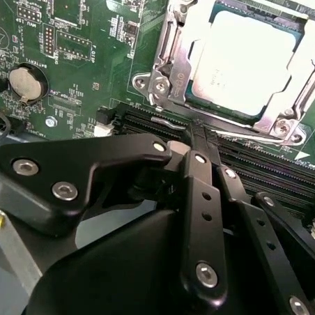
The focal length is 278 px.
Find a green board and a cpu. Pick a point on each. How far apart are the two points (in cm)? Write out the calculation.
Green board: at (61, 34), depth ≈ 14.8 cm
Cpu: at (252, 58), depth ≈ 13.1 cm
Difference across the image ≈ 10.0 cm
Depth difference = 14.8 − 13.1 = 1.7 cm
Straight-line distance = √(difference across the image² + depth difference²) = √(10.0² + 1.7²) = 10.1 cm
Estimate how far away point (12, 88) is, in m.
0.166
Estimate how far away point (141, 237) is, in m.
0.074
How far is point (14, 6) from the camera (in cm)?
14.4
